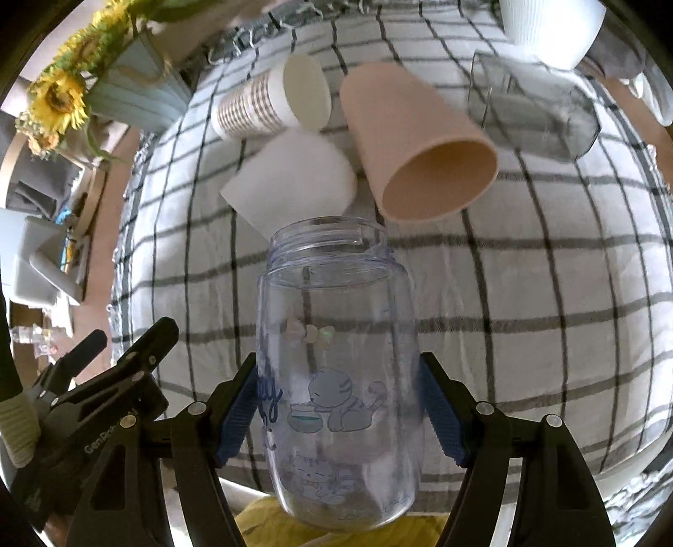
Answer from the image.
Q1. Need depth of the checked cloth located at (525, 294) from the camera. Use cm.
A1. 13.2 cm.

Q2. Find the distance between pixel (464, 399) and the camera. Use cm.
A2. 7.8 cm.

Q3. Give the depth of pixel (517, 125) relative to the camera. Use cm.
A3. 14.3 cm.

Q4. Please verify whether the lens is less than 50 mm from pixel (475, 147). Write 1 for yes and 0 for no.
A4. 0

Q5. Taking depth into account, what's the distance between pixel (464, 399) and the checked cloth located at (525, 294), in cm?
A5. 9.8 cm.

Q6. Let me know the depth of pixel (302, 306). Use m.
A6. 0.099 m.

